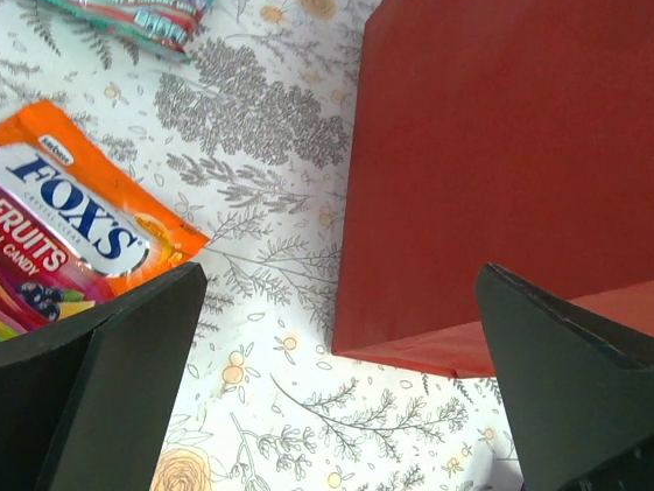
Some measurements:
Is the paper bag @ (x=538, y=124) less than 2 inches from where the fingers end?
No
